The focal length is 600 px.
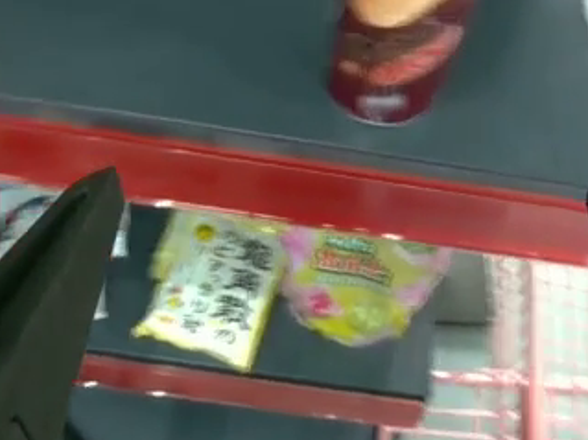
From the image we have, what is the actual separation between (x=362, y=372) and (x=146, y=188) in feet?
1.419

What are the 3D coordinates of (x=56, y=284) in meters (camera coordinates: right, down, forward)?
(-0.035, 0.010, 0.091)

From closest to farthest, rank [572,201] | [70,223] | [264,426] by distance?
[70,223], [572,201], [264,426]

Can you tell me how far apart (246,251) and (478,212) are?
1.431 ft

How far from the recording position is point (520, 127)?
32.8 cm

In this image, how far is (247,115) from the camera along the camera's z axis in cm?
32.1

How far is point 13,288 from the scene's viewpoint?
89 mm

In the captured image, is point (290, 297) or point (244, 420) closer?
point (290, 297)

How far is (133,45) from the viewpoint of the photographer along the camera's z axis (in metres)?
0.346

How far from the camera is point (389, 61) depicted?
28.1cm

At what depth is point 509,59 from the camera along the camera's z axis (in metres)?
0.357

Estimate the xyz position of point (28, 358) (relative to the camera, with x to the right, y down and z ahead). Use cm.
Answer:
(-3.6, 1.9, 8.3)

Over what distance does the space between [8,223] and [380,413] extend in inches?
18.84

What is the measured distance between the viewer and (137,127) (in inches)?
12.50

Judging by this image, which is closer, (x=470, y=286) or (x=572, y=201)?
(x=572, y=201)

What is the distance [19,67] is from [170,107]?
89mm

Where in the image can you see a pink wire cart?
(548, 429)

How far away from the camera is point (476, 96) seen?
33.7 cm
